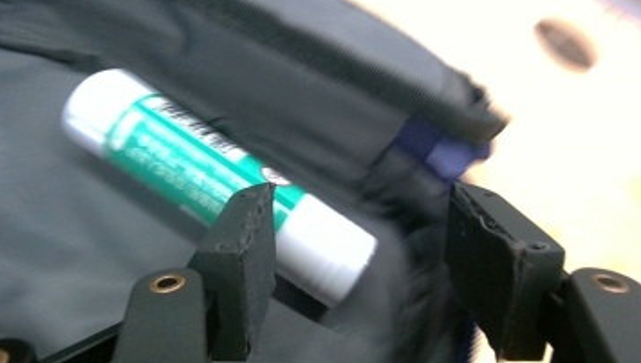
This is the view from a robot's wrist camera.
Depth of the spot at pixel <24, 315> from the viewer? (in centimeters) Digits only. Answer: 10.7
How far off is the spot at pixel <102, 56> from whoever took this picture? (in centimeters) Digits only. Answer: 14.1
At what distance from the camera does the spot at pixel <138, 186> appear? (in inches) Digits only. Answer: 5.1
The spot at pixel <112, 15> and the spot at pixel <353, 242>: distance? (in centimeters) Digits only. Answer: 11.1
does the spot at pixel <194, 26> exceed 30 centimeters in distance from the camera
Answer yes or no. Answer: No
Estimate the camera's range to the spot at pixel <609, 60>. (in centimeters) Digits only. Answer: 27.1
